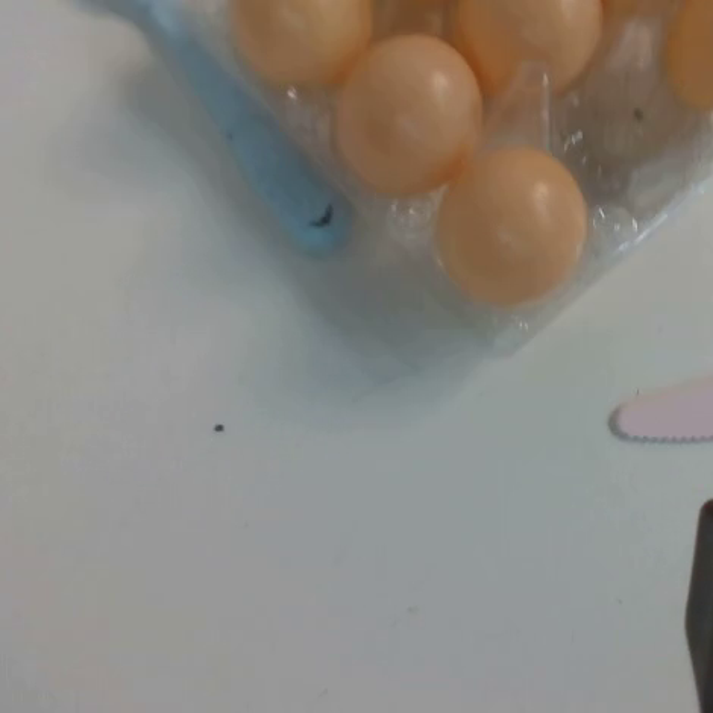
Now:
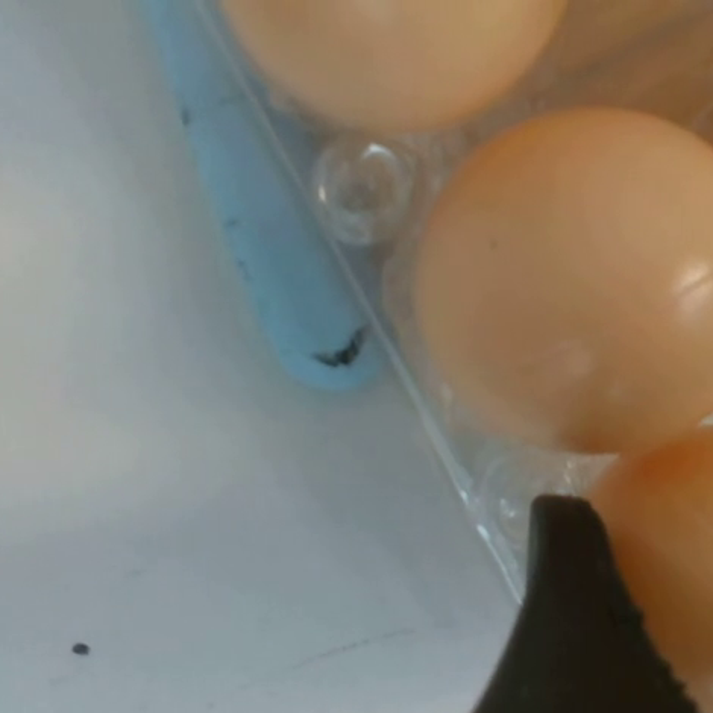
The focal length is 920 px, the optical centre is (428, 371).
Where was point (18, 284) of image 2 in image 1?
[157, 236]
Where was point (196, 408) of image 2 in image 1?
[257, 277]
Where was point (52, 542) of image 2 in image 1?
[193, 368]
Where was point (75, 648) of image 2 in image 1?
[215, 428]
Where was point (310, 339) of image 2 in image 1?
[306, 215]
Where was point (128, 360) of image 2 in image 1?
[218, 261]
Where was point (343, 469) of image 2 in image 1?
[341, 291]
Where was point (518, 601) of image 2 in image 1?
[453, 340]
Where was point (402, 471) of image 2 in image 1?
[372, 284]
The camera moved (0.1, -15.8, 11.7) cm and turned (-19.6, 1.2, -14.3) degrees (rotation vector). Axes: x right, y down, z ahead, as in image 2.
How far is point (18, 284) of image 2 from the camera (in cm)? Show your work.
Same point in image 1: (157, 236)
Lens distortion: small
Corrected for the turn = (157, 236) rotated by (19.6, -1.2, 14.3) degrees = (189, -195)
Shift in y = -195 - 284 = -479 px
Pixels from centre = -195 - 371 = -566 px
Depth = (focal length * move down - pixels from centre * move ahead) / shift = (920 * (-15.8) - (-566) * 11.7) / (-479) = (-14536 - (-6622.2)) / (-479) = -7913.8 / (-479) = 16.5 cm
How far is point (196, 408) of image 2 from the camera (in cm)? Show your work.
Same point in image 1: (257, 277)
Lens distortion: small
Corrected for the turn = (257, 277) rotated by (19.6, -1.2, 14.3) degrees = (291, -113)
Shift in y = -113 - 408 = -521 px
Pixels from centre = -113 - 371 = -484 px
Depth = (focal length * move down - pixels from centre * move ahead) / shift = (920 * (-15.8) - (-484) * 11.7) / (-521) = (-14536 - (-5662.8)) / (-521) = -8873.2 / (-521) = 17.0 cm
